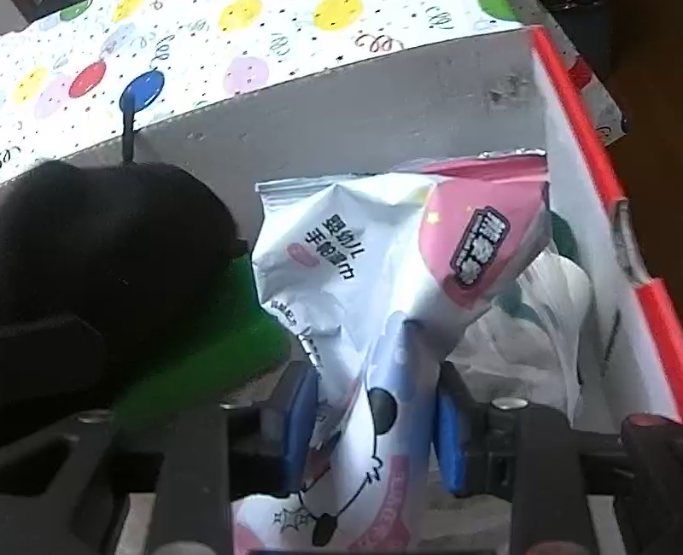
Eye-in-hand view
Question: i need the depth for the spot at pixel 651,69
Tell me briefly.
Answer: 1.26 m, roughly.

Question: Give the depth of the spot at pixel 662,7 relative to the camera. Tell me briefly.
Answer: About 1.35 m.

Question: The spot at pixel 330,318 closer than the spot at pixel 644,86?
Answer: Yep

Question: Along the viewing direction, how far away is the spot at pixel 496,265? Answer in a sentence.
Answer: That's 0.12 m.

